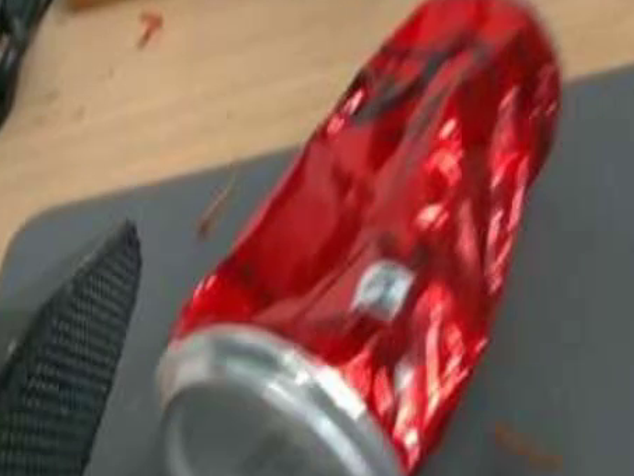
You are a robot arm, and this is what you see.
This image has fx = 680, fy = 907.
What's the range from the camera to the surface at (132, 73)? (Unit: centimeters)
Close to 34.3 cm.
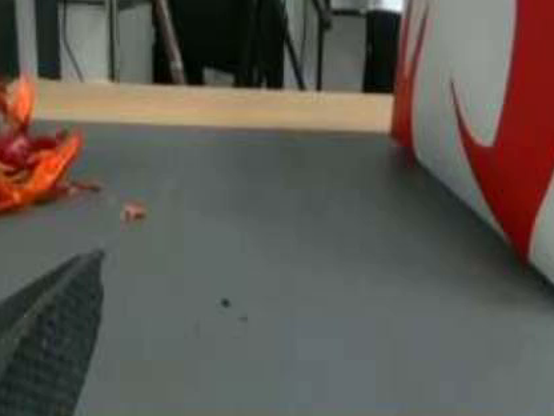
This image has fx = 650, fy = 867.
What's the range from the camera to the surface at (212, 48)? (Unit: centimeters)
Close to 297.9 cm.
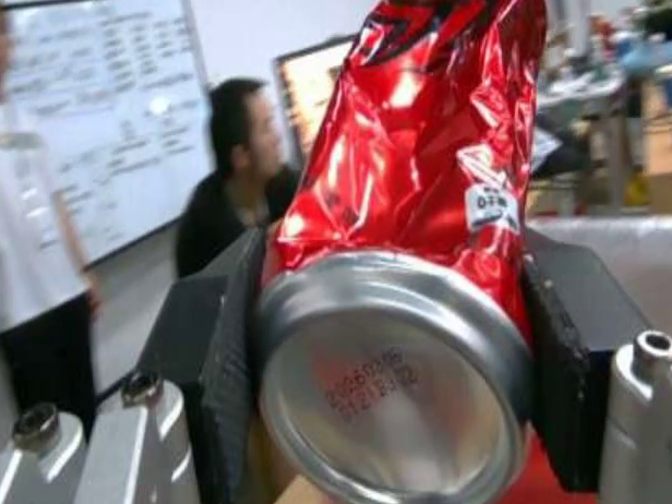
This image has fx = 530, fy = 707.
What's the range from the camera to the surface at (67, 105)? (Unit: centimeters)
Close to 230.5 cm.
